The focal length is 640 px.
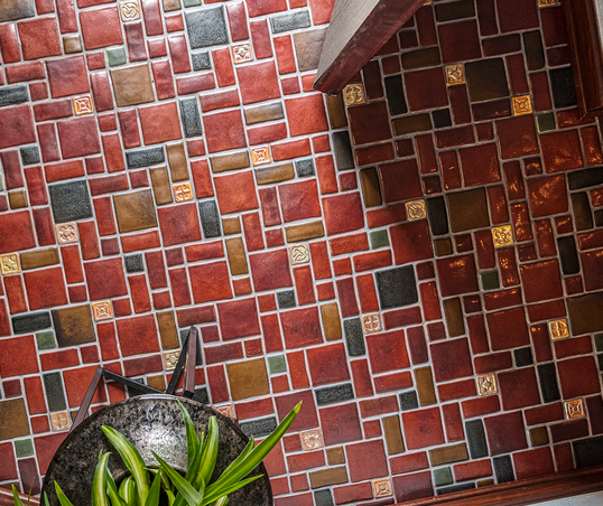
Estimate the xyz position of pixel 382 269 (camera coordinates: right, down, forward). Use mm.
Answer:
(296, 62, 2390)

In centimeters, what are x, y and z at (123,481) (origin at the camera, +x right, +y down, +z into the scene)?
(-37, 48, 130)

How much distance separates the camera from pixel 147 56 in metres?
2.29

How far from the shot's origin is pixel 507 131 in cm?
242

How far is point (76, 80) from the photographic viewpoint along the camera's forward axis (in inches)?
89.3

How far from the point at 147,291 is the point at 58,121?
70 centimetres

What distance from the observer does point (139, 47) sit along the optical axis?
90.1 inches

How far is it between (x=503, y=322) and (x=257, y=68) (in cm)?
131

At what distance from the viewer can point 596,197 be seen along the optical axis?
2.46 meters

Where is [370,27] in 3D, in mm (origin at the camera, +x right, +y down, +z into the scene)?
(165, -553, 1603)

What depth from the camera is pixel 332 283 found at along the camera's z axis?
237 centimetres

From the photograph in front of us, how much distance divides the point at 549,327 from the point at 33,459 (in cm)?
197

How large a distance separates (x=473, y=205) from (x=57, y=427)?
173 cm

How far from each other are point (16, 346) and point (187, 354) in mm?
662

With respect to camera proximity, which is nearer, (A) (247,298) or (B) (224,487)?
(B) (224,487)

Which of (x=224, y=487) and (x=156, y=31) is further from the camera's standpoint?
(x=156, y=31)

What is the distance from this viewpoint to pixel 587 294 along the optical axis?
246 cm

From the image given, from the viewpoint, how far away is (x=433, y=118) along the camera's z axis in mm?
2402

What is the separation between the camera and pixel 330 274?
7.79ft

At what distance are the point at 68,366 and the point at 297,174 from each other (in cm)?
110
